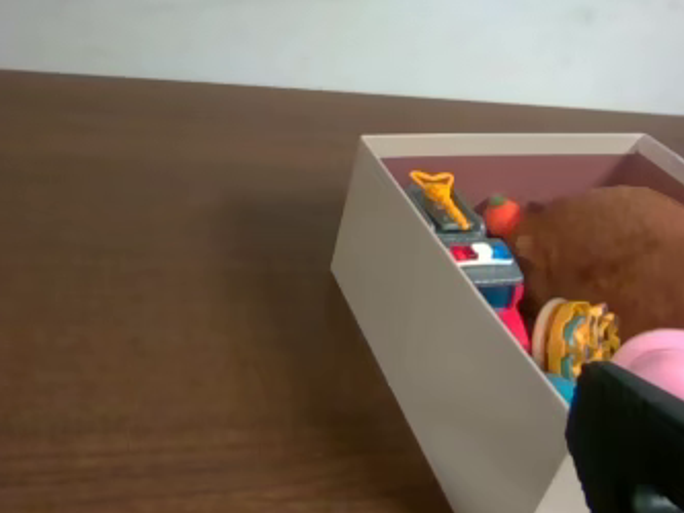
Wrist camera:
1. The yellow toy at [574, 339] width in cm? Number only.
4
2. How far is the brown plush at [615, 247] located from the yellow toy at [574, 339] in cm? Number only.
6
